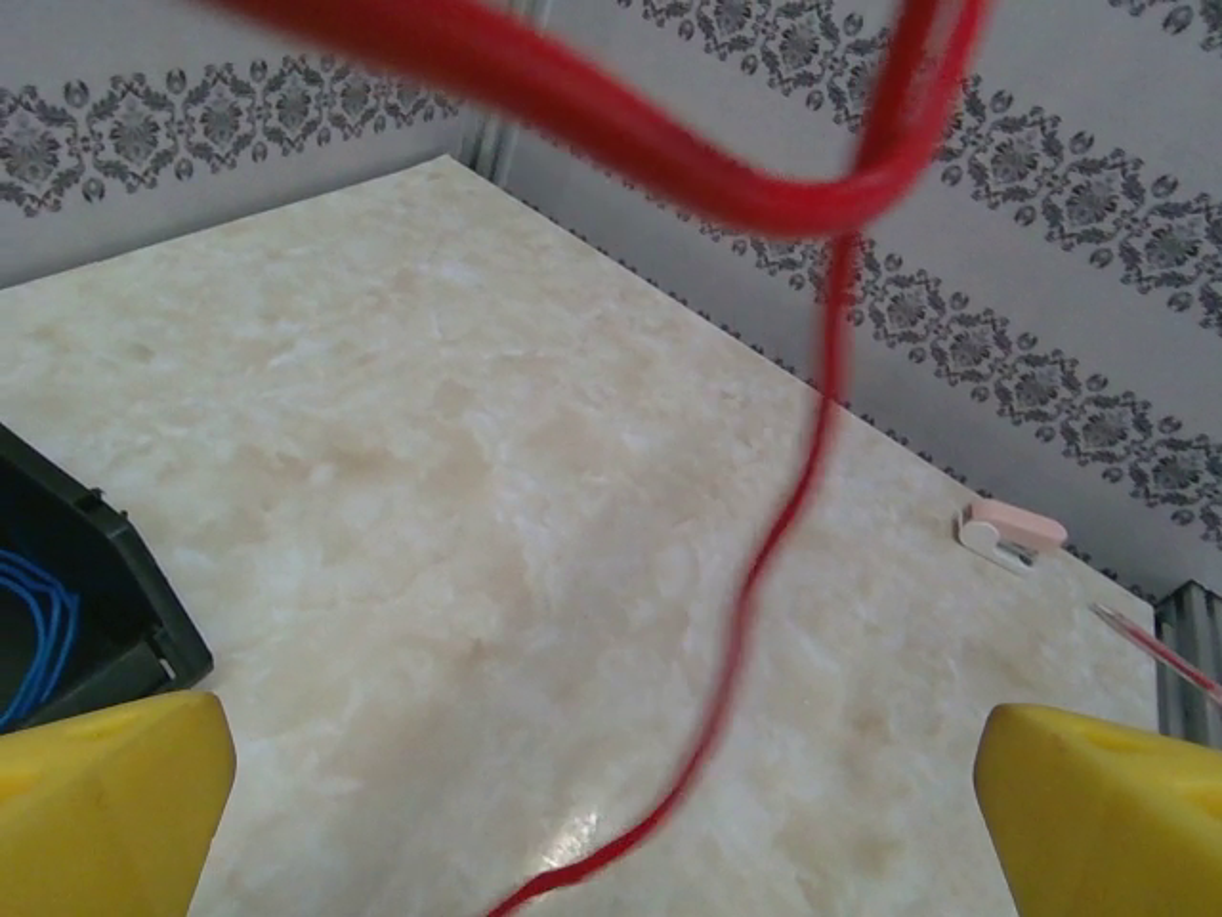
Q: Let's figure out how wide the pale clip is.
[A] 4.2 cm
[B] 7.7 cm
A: [A]
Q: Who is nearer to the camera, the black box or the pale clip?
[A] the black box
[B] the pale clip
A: [A]
